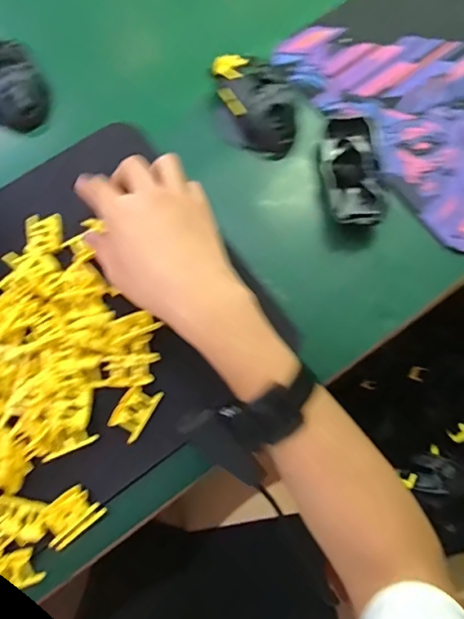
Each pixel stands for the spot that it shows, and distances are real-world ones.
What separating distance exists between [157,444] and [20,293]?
0.588ft

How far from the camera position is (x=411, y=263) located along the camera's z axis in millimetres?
466

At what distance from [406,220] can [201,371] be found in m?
0.246

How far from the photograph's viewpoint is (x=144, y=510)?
0.400m

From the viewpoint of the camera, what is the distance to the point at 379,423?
33.16 inches

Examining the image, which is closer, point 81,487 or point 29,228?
point 81,487

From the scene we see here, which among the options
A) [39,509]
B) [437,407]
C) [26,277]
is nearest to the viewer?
[39,509]

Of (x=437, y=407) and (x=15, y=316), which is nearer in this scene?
(x=15, y=316)

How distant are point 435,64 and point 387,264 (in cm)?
23.0

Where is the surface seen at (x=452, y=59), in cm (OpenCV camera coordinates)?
(23.4, -26.5, 51.4)

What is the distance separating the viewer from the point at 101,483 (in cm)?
39.8

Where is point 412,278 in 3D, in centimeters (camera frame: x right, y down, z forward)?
(17.1, -2.9, 46.0)

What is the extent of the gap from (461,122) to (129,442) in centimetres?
44.9

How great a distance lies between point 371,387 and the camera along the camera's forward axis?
0.866 m

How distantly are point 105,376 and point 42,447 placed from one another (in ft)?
0.246

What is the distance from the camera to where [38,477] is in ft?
1.295

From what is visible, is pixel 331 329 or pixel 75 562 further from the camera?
pixel 331 329

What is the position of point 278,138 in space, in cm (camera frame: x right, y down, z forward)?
(4.5, -16.8, 47.6)

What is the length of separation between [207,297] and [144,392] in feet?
0.417

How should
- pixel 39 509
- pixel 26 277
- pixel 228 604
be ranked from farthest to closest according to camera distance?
pixel 228 604 > pixel 26 277 > pixel 39 509

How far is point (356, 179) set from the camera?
1.501ft

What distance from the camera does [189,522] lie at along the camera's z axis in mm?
537

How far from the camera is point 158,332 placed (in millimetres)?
421
